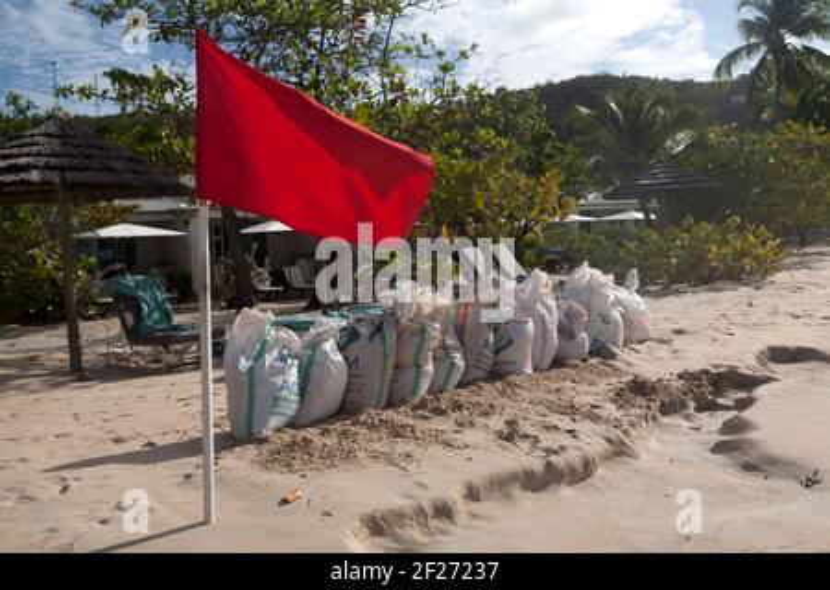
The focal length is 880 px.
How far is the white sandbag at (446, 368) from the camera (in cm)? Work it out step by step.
Endpoints: (449, 335), (441, 393)
True size ≈ 37.8 cm
Size in the image = √((449 − 441)² + (393 − 335)²) = 59 px
Distance from the camera = focal length × true size / size in the image = 880 × 37.8 / 59 = 563.8 cm
